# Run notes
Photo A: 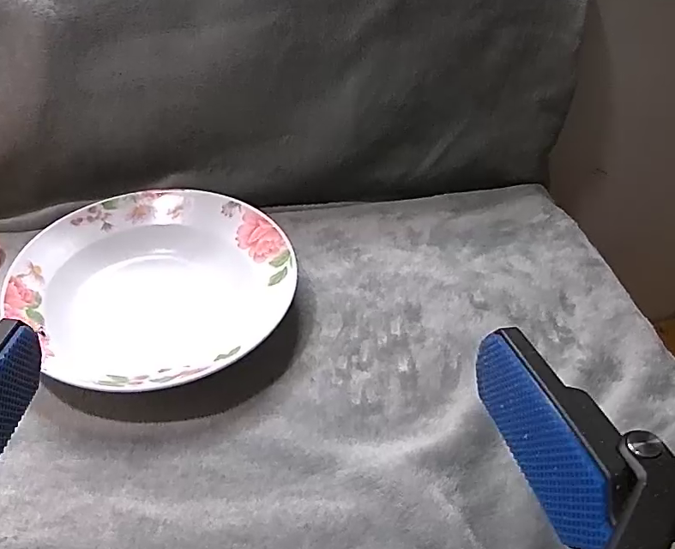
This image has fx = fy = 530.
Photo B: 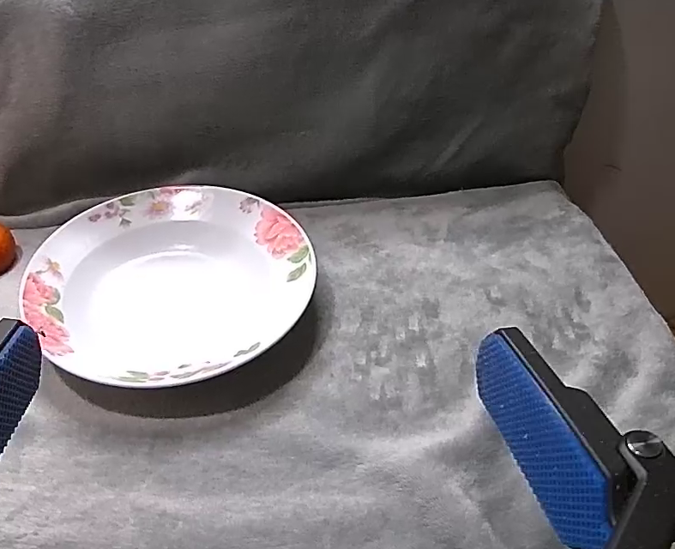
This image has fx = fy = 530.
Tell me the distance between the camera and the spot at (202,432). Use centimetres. 24.9 centimetres
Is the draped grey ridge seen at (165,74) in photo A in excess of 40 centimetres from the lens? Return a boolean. false
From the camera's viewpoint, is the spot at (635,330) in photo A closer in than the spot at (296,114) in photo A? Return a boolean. true
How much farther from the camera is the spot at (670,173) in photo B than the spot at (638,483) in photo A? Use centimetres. 41.8 centimetres
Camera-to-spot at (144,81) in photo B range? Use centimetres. 32.6 centimetres
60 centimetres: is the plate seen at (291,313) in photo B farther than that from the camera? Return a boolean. false
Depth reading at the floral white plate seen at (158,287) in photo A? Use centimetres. 32.2 centimetres
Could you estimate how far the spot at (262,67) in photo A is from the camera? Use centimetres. 34.0 centimetres
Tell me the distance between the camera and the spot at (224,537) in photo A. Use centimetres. 20.6 centimetres
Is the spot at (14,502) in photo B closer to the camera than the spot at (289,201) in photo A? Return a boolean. true
